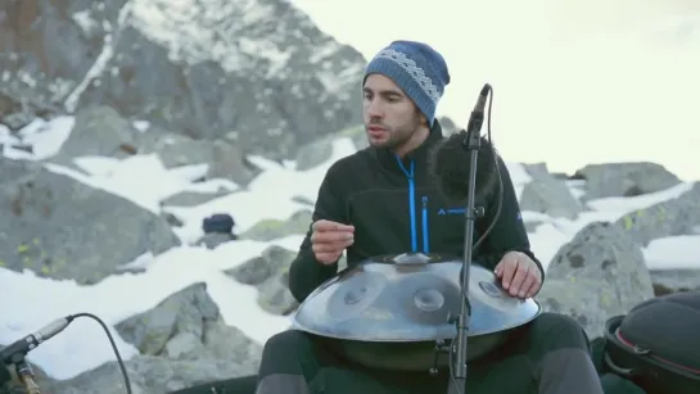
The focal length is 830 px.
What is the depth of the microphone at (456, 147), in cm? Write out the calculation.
Edge pixels: (482, 88), (489, 198)
True size parallel to the image plane ≈ 24.1 cm
Size in the image = √((489 − 482)² + (198 − 88)²) = 110 px
Depth = focal length × true size ÷ size in the image = 830 × 24.1 ÷ 110 = 181.8 cm
